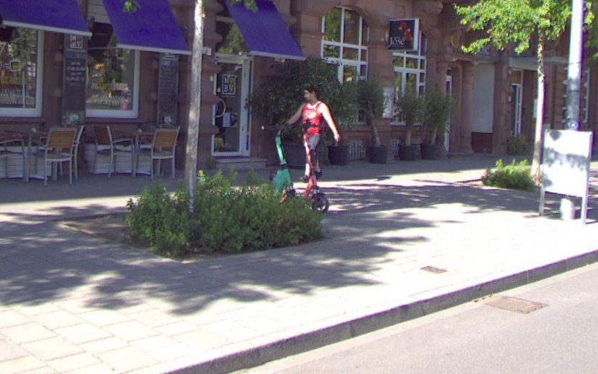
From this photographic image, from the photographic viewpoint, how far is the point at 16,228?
722cm

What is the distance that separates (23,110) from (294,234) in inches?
248

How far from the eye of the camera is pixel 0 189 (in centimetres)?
962

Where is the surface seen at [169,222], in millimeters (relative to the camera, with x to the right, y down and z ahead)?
(-1280, 339, 7072)

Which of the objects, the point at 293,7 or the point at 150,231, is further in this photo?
the point at 293,7

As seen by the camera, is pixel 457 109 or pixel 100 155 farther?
pixel 457 109

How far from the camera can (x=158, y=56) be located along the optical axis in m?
13.6

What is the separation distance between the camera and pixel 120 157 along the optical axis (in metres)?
13.0

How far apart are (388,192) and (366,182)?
52.4 inches

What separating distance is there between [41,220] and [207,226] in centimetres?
198

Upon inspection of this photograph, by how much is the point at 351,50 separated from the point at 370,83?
5.18 feet

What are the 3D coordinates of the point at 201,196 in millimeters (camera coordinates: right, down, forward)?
(-1006, 93, 7458)

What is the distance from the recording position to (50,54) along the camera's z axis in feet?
38.8

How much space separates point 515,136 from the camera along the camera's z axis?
2641 centimetres

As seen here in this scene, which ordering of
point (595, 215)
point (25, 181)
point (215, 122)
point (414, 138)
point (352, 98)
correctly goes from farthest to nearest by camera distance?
point (414, 138)
point (352, 98)
point (215, 122)
point (595, 215)
point (25, 181)

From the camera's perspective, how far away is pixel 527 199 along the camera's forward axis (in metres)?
12.9

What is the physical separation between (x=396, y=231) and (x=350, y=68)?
11.4 m

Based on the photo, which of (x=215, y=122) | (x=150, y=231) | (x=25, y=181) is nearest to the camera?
(x=150, y=231)

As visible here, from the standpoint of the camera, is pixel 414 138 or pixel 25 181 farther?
pixel 414 138

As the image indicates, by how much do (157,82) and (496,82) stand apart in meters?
15.7

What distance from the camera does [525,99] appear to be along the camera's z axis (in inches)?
1104

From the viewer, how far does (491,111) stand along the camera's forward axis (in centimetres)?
2640

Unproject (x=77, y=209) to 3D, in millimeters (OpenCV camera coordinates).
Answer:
(-2722, 280, 8659)
